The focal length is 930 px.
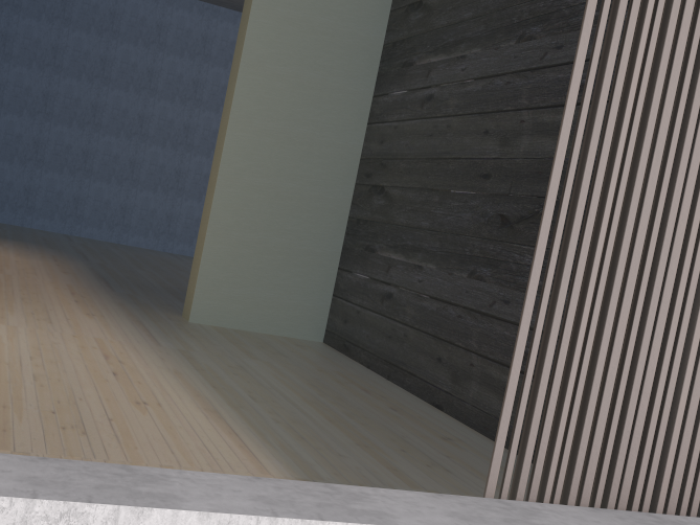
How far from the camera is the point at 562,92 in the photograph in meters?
3.48

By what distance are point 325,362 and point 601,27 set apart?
3.14 meters

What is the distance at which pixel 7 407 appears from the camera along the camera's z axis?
8.54 feet

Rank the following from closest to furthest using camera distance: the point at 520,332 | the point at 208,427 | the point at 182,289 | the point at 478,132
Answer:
the point at 520,332 → the point at 208,427 → the point at 478,132 → the point at 182,289

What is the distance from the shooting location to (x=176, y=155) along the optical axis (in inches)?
400

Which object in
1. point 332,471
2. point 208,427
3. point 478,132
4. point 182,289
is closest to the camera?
point 332,471

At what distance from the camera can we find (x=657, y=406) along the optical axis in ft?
5.92

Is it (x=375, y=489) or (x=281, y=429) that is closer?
(x=375, y=489)

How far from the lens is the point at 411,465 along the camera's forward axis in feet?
9.43

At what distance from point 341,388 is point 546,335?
7.59ft

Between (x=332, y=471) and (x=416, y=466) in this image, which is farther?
(x=416, y=466)

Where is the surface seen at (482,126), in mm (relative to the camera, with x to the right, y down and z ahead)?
(576, -592, 4014)

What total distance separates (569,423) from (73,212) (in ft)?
28.9

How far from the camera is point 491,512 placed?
157 centimetres

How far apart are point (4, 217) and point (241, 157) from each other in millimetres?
5437

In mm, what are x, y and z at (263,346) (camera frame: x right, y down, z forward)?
(-441, 427, 4714)

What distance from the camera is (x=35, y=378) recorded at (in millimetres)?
3022

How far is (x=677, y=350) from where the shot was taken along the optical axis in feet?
5.94

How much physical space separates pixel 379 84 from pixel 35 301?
2198 millimetres

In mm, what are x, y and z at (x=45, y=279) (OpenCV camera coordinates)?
(-1850, 105, 5633)

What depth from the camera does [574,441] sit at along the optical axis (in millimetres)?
1791

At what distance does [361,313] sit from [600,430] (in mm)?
3162

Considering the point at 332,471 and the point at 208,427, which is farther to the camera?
the point at 208,427
